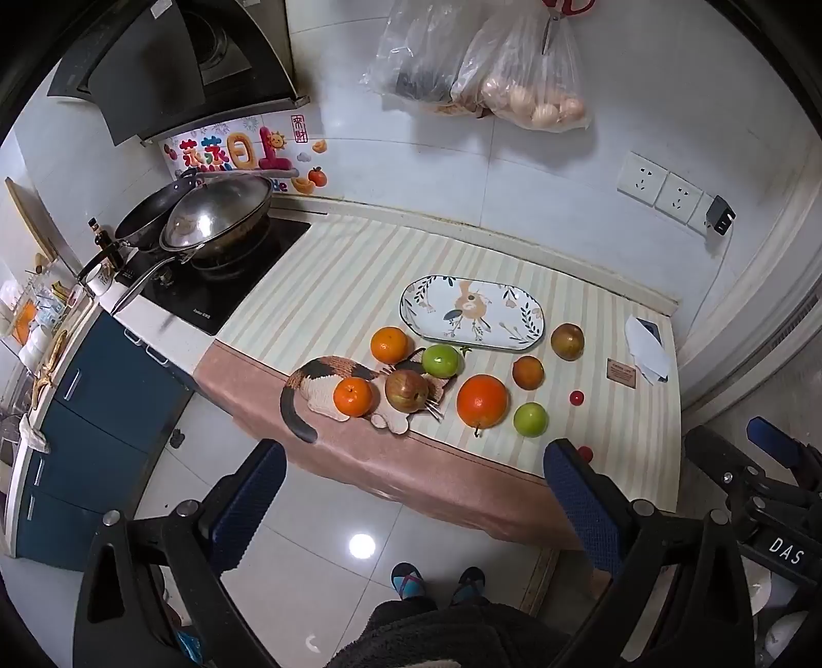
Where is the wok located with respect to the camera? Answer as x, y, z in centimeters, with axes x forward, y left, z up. 54.5, 42.9, 28.2
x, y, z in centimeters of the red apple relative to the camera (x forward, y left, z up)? 45.6, 0.8, -6.2
